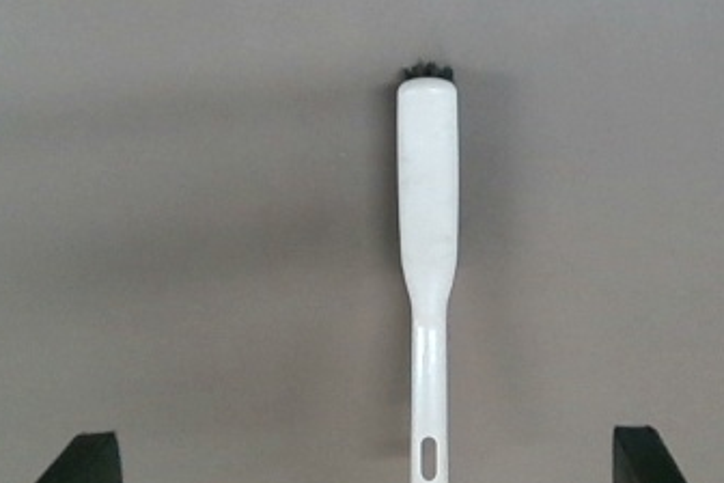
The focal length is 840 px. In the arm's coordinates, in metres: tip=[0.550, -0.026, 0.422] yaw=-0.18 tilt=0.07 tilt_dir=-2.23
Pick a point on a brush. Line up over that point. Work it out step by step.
Brush: at (429, 147)
Spot straight below the gripper: (420, 126)
Gap right in the image ≈ 0.005 m
Gap up in the image ≈ -0.013 m
Image right, in the arm's axes = (cos(yaw), sin(yaw)) = (cos(-0.18), sin(-0.18)) = (0.984, -0.179)
Image up, in the arm's axes = (-sin(yaw), cos(yaw)) = (0.179, 0.984)
Move = gap right × image right + gap up × image up = 0.005 × (0.984, -0.179) + (-0.013) × (0.179, 0.984) = (0.003, -0.014) m
Goal = tip + move = (0.550, -0.026) + (0.003, -0.014) = (0.553, -0.040) m
Length of the move = √(0.003² + (-0.014)²) = 0.014 m
Lined up before the move (within 0.02 m)? 0.014 < 0.02, so yes
